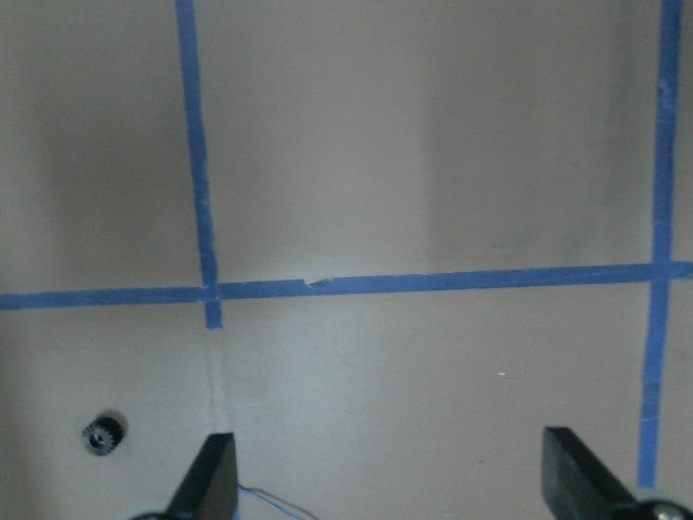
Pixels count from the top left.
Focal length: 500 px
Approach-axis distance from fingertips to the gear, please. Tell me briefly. About 14.0 cm, forward only.
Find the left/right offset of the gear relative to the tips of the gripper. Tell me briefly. Approximately 16.1 cm left.
